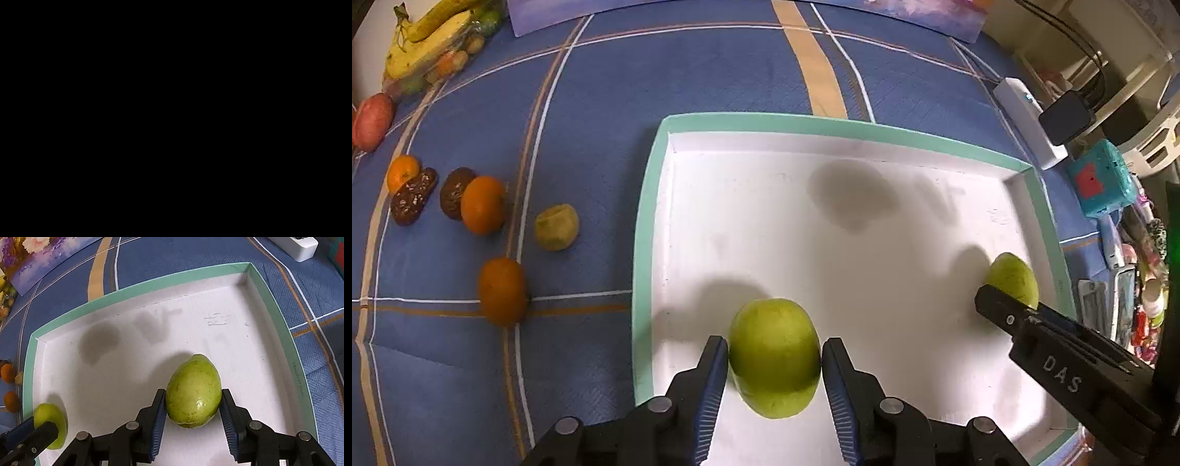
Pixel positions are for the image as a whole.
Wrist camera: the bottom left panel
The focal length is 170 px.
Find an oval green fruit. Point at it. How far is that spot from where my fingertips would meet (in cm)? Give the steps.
Where the fingertips would meet: at (193, 396), depth: about 12.9 cm
Oval green fruit: at (193, 391), depth: about 9.6 cm
Forward = object depth - fingertip depth = 9.6 - 12.9 = -3.3 cm
Right of the fingertips: about 0.0 cm
Down from the fingertips: about -1.2 cm
Straight-line distance = sqrt(forward^2 + right^2 + down^2) = sqrt((-3.3)^2 + 0.0^2 + (-1.2)^2) = 3.5 cm
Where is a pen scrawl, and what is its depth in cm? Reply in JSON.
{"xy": [217, 321], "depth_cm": 15.5}
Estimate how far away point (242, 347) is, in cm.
14.3
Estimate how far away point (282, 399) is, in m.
0.123
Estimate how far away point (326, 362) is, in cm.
12.7
